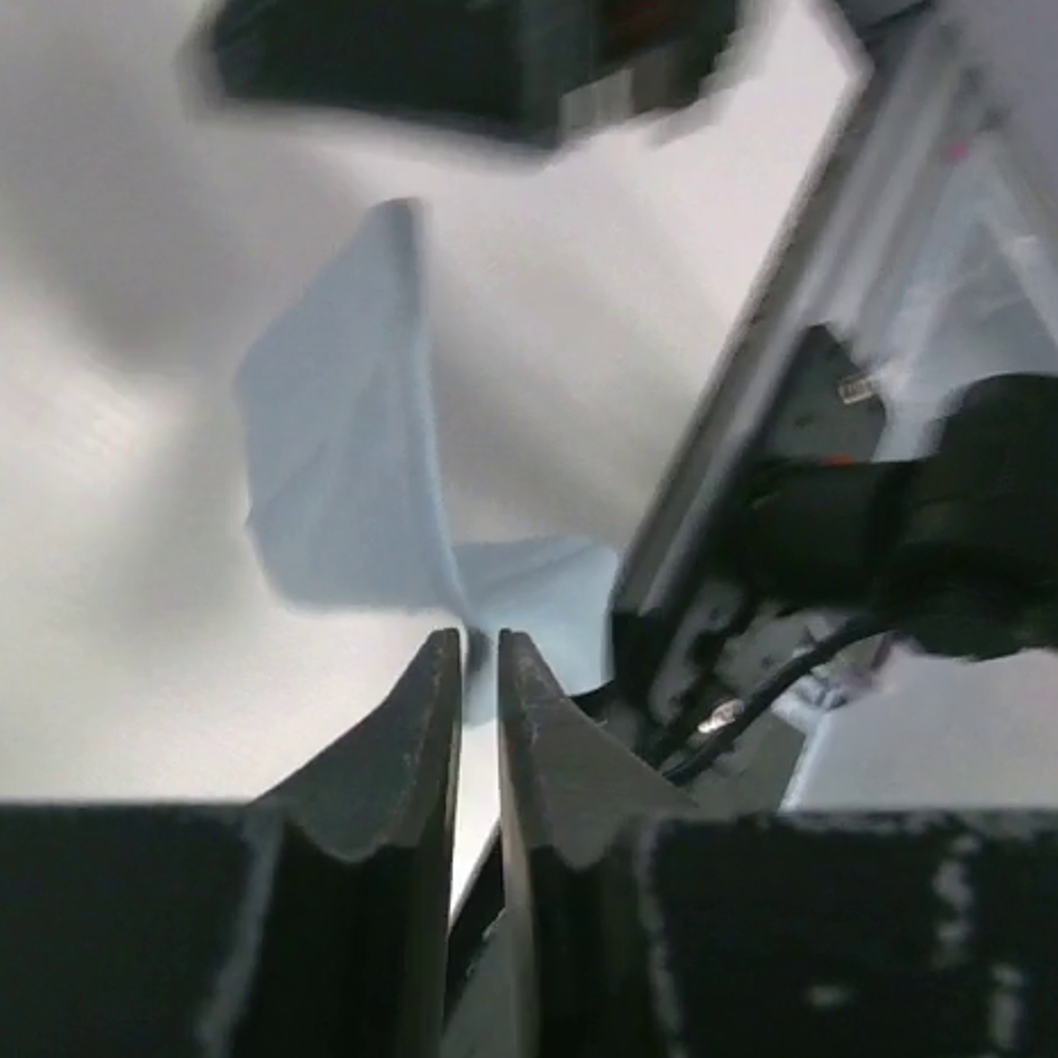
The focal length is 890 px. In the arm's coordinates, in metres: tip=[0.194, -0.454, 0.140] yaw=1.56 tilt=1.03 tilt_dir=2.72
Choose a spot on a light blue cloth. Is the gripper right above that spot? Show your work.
Light blue cloth: at (346, 522)
Spot straight below the gripper: (228, 604)
Error right in the image ~ 0.002 m
Error up in the image ~ 0.022 m
Image right, in the arm's axes = (cos(yaw), sin(yaw)) = (cos(1.56), sin(1.56)) = (0.011, 1.000)
Image up, in the arm's axes = (-sin(yaw), cos(yaw)) = (-1.000, 0.011)
Move = error right * image right + error up * image up = 0.002 * (0.011, 1.000) + 0.022 * (-1.000, 0.011) = (-0.022, 0.002) m
Goal = tip + move = (0.194, -0.454) + (-0.022, 0.002) = (0.172, -0.452) m
Distance to move = sqrt((-0.022)**2 + 0.002**2) = 0.022 m
Lined up (within 0.02 m)? 0.022 >= 0.02, so no
